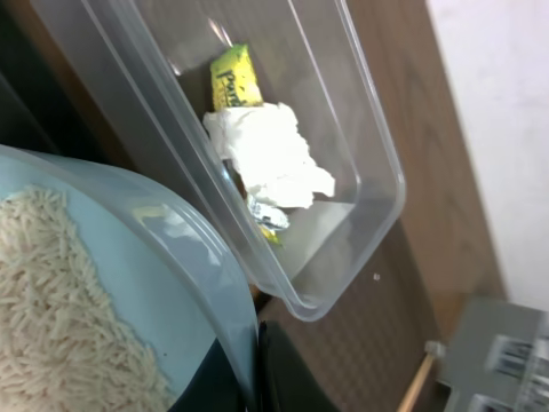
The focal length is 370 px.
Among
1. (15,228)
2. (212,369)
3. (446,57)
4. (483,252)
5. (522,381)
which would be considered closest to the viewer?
(212,369)

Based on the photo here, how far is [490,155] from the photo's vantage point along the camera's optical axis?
57.8cm

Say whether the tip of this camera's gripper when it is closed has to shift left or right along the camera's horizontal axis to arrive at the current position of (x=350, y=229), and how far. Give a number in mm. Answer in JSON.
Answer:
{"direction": "right", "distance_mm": 59}

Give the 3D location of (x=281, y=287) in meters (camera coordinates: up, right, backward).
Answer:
(-0.043, 0.004, -0.196)

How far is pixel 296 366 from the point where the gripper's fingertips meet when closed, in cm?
3.0

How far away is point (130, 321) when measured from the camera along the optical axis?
0.410 feet

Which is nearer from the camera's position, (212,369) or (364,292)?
(212,369)

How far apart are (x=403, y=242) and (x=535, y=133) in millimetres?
252

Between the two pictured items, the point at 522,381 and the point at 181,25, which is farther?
the point at 522,381

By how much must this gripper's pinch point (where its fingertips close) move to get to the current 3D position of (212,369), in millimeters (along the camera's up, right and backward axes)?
(4, -5, 29)

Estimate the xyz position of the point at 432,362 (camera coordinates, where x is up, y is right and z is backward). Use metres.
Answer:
(-0.211, 0.213, -0.511)

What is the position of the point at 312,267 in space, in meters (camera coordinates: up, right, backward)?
(-0.039, 0.024, -0.242)

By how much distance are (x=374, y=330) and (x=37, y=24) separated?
0.41 metres

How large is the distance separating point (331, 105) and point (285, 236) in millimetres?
98

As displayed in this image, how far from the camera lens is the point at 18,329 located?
119 mm

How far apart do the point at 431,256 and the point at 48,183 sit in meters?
0.50

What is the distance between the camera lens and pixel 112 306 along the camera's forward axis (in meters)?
0.12

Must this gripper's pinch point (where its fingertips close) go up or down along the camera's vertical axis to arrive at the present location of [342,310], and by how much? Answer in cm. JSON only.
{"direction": "down", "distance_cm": 7.2}

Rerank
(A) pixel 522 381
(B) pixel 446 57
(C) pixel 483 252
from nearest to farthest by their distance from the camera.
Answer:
(A) pixel 522 381, (B) pixel 446 57, (C) pixel 483 252

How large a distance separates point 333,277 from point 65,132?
0.18m

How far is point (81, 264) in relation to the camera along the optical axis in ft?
0.40

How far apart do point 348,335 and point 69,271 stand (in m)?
0.32

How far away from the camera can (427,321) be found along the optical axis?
19.80 inches

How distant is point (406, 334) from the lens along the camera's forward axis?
0.47 metres

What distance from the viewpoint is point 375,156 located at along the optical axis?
26.1 centimetres

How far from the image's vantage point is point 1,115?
0.18m

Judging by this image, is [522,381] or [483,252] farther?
[483,252]
